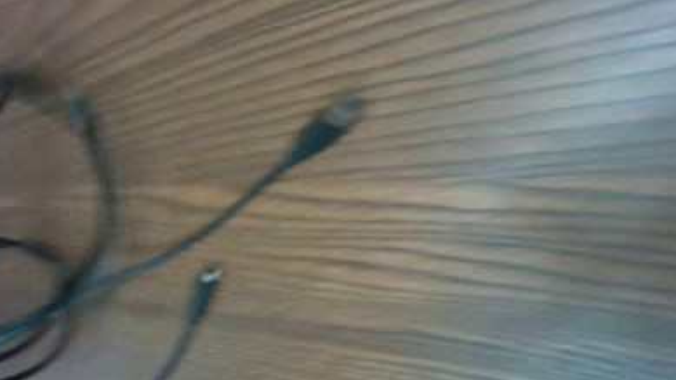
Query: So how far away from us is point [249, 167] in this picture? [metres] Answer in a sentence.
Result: The depth is 0.307 metres.
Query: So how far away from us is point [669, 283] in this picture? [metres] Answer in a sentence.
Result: The depth is 0.204 metres.
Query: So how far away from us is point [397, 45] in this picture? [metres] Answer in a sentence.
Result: The depth is 0.255 metres.
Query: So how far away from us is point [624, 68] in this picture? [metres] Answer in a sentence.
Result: The depth is 0.206 metres.
